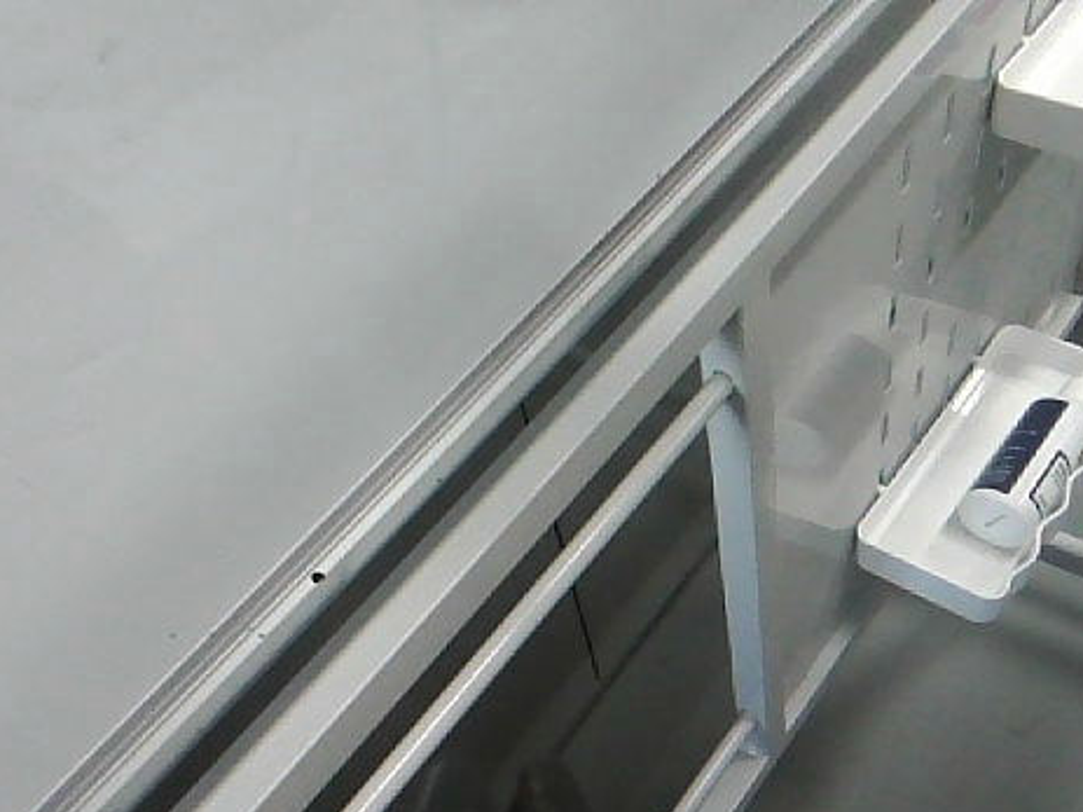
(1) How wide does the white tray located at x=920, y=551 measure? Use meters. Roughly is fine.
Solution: 0.09 m
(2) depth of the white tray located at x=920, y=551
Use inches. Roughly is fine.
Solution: 25 in
